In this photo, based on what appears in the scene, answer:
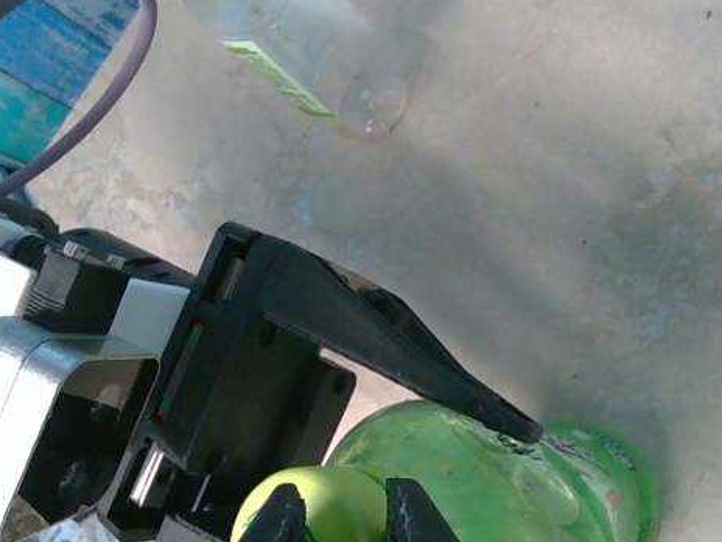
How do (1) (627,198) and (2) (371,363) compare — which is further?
(1) (627,198)

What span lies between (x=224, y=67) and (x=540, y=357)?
34.5 centimetres

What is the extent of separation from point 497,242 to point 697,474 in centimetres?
14.5

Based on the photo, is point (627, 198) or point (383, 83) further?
point (383, 83)

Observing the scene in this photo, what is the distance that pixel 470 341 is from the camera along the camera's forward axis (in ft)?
1.071

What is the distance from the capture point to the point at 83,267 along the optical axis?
0.130m

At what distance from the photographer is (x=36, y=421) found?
0.366 feet

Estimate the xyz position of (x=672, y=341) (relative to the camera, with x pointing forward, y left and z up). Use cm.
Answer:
(27.8, -14.1, -3.2)

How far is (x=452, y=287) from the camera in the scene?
341mm

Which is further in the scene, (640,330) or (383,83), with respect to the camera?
(383,83)

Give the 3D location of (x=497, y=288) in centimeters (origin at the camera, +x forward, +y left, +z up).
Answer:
(32.7, -7.2, -1.0)

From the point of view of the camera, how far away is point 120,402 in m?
0.143

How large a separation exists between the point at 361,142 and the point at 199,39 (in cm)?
21.6

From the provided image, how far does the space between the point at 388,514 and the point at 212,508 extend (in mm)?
105

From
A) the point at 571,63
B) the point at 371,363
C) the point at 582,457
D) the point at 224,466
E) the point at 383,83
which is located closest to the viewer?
the point at 371,363

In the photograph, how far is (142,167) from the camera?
1.698 feet

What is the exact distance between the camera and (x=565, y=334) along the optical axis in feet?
0.994

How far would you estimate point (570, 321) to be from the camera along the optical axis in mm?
304

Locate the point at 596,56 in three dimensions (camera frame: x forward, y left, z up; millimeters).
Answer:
(336, -126, 114)

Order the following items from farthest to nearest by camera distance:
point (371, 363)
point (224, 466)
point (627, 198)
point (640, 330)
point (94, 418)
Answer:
point (627, 198)
point (640, 330)
point (224, 466)
point (371, 363)
point (94, 418)

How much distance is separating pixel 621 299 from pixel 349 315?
18.7 centimetres

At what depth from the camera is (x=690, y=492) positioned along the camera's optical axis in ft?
0.846

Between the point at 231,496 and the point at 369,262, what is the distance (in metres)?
0.207
